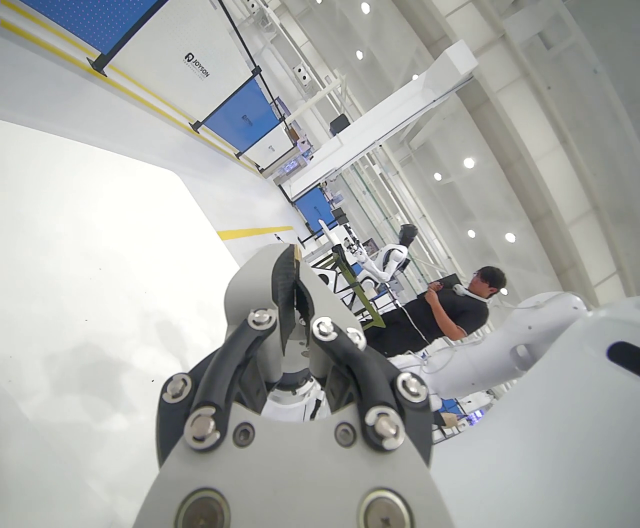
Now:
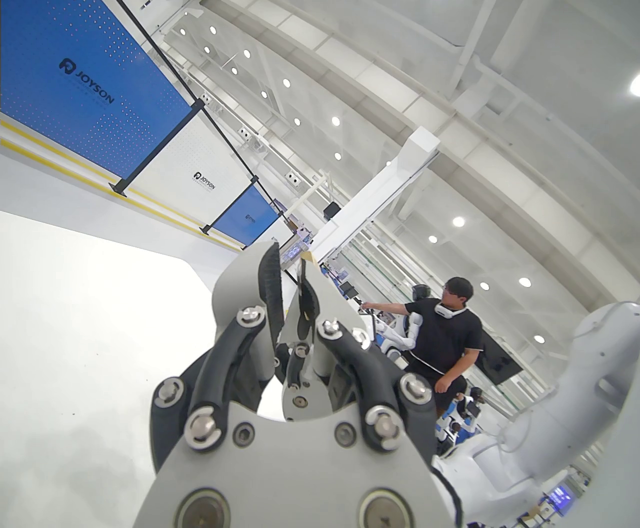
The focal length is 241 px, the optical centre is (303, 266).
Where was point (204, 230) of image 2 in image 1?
[194, 126]
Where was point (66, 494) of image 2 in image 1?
[87, 383]
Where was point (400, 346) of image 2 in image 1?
[375, 278]
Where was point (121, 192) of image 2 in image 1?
[100, 70]
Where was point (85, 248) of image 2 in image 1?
[75, 159]
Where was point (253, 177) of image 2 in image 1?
[255, 68]
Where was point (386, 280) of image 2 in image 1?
[379, 211]
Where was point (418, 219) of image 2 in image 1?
[429, 151]
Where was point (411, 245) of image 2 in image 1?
[413, 179]
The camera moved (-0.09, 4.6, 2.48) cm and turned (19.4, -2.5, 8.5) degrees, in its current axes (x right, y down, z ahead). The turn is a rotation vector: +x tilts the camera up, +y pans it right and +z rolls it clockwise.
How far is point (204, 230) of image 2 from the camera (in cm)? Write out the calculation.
Match in image 1: (194, 126)
Lens distortion: small
With the camera's turn undone = (194, 126) rotated by (-19.4, 2.5, -8.5) degrees = (206, 235)
Parallax in y = 235 - 230 = 5 px, too small to triangulate
Estimated depth: about 355.6 cm
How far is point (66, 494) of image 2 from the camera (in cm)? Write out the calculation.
Match in image 1: (87, 383)
Lens distortion: too large to triangulate
Estimated depth: about 17.2 cm
